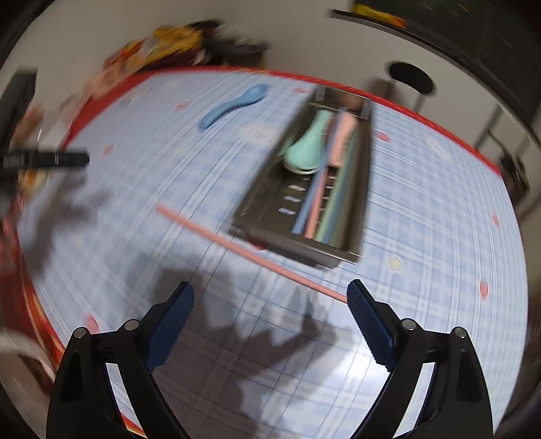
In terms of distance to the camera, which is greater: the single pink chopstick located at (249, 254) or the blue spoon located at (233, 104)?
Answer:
The blue spoon.
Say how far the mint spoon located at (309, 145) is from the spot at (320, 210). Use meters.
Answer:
Approx. 0.079 m.
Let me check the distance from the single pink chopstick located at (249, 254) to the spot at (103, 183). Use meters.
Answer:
Approx. 0.248 m.
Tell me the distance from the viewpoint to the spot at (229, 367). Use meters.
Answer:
Approx. 0.132 m.
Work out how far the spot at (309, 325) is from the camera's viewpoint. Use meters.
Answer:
Approx. 0.150 m.
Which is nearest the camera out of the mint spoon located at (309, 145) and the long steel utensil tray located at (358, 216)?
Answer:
The long steel utensil tray.
